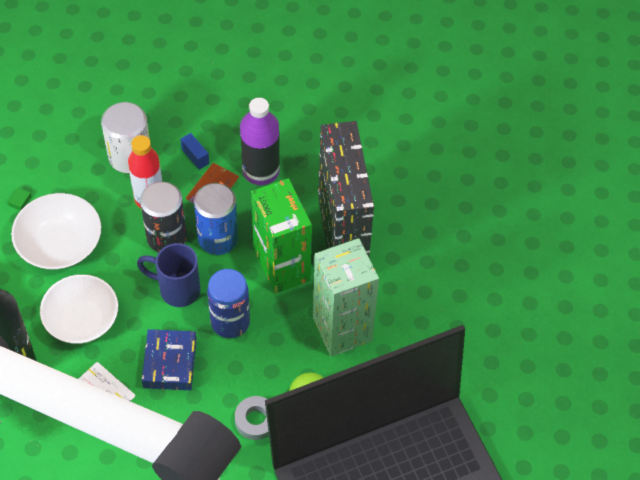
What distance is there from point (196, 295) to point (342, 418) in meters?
0.343

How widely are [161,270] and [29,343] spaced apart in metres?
0.243

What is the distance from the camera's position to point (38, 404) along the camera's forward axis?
167.9cm

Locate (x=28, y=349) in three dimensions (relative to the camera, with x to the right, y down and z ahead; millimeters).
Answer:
(-441, 166, 2124)

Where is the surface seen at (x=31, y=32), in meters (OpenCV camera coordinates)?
(-0.522, -0.376, 2.541)

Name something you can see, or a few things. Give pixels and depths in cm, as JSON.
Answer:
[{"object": "block", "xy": [19, 199], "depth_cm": 234.0}, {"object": "can", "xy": [216, 218], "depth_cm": 220.5}]

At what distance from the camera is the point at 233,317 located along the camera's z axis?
85.17 inches

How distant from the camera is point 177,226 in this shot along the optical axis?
224.8cm

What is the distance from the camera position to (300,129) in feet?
8.006

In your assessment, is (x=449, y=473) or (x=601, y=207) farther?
(x=601, y=207)

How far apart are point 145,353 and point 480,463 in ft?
1.775

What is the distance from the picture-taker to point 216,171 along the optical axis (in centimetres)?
239.0

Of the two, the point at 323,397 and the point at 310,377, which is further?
the point at 310,377

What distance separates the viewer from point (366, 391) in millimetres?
2038

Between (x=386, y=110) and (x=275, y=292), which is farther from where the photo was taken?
(x=386, y=110)

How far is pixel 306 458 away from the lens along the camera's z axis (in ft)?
6.925

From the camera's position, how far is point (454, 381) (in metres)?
2.124

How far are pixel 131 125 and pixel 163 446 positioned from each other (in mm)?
857
